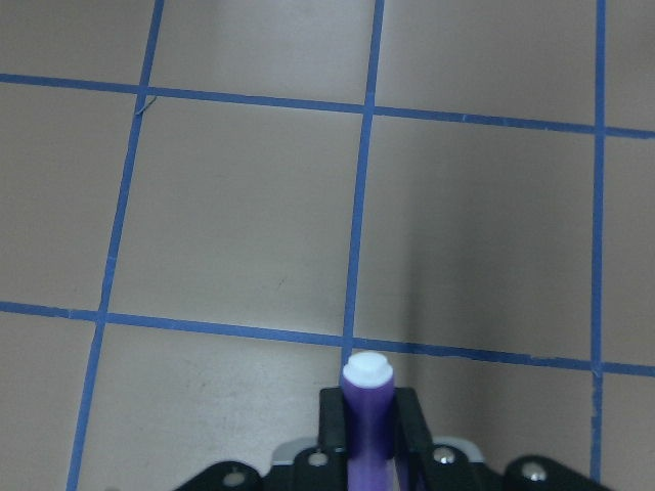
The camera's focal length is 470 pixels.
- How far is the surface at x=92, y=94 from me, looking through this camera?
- 50.6 centimetres
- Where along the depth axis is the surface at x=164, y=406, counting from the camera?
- 45.4 centimetres
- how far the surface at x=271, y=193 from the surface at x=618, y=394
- 38.9 centimetres
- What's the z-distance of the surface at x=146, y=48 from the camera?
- 51.4 centimetres
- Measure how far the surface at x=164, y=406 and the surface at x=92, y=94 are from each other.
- 33.4 centimetres
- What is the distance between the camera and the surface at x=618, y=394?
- 45.1 centimetres
